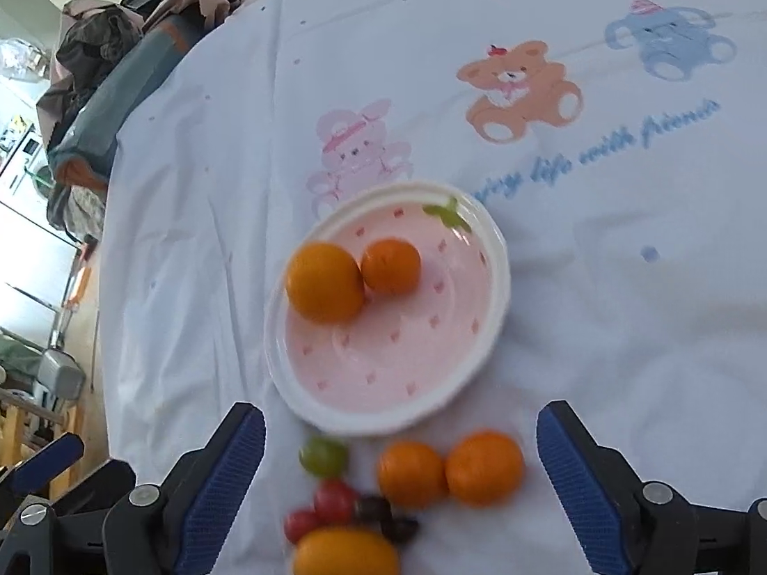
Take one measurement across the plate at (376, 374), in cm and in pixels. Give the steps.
Physical span ≈ 19.5 cm
Edges: (317, 426), (462, 192)
Span in the image = √((462 - 317)² + (426 - 192)²) = 275 px
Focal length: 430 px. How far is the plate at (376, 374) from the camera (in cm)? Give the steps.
Distance from the camera = focal length · physical span / span in the image = 430 · 19.5 / 275 = 30.5 cm
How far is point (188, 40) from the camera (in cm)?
73.9
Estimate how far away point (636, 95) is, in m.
0.28
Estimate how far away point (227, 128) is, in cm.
53.5
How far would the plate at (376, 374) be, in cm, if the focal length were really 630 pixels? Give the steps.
Distance from the camera = focal length · physical span / span in the image = 630 · 19.5 / 275 = 44.7 cm
